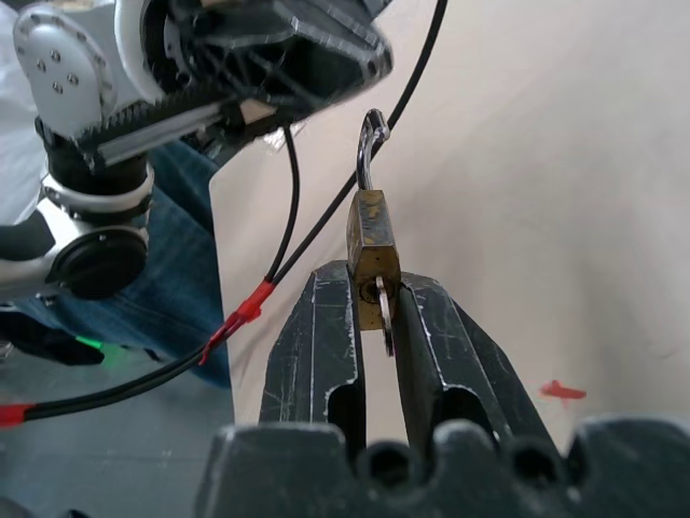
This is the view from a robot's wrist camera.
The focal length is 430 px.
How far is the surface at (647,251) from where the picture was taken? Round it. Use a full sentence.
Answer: In this image, the depth of the surface at (647,251) is roughly 19 centimetres.
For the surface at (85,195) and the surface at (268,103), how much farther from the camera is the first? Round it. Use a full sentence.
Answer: From the camera, the surface at (85,195) is more distant than the surface at (268,103) by 13 centimetres.
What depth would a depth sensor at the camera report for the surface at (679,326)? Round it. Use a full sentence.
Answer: The picture puts the surface at (679,326) at a depth of 16 centimetres.
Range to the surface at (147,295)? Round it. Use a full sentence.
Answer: The camera is separated from the surface at (147,295) by 52 centimetres.
